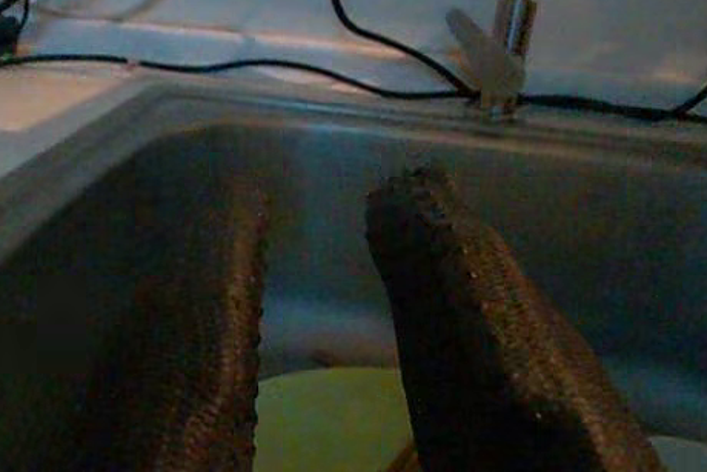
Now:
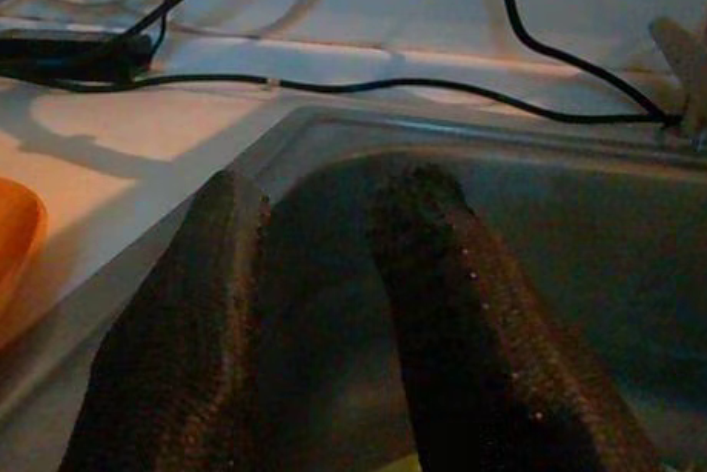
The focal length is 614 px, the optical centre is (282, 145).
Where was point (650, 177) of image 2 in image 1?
[449, 142]
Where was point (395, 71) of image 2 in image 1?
[247, 53]
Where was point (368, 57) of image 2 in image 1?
[222, 40]
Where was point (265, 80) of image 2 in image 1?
[125, 60]
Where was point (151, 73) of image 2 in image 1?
[16, 53]
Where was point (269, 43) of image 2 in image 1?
[132, 26]
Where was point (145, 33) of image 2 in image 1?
[8, 14]
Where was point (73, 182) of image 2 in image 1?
out of view
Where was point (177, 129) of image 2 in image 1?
[32, 105]
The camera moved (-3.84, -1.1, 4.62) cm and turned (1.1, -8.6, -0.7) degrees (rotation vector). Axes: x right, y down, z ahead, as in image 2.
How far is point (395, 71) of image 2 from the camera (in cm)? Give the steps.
In image 1: (247, 53)
Lens distortion: small
Corrected for the turn = (247, 53) rotated by (-1.1, 8.6, 0.7) degrees = (340, 65)
Disparity in x = 340 − 395 = -55 px
Pixels from centre = 340 − 282 = 58 px
Depth = (focal length × move right − pixels from centre × move ahead) / disparity = (614 × (-3.84) − 58 × 4.62) / (-55) = (-2357.76 − 267.96) / (-55) = -2625.72 / (-55) = 47.7 cm
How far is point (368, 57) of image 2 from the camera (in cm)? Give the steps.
In image 1: (222, 40)
Lens distortion: small
Corrected for the turn = (222, 40) rotated by (-1.1, 8.6, 0.7) degrees = (316, 52)
Disparity in x = 316 − 368 = -52 px
Pixels from centre = 316 − 282 = 34 px
Depth = (focal length × move right − pixels from centre × move ahead) / disparity = (614 × (-3.84) − 34 × 4.62) / (-52) = (-2357.76 − 157.08) / (-52) = -2514.84 / (-52) = 48.4 cm
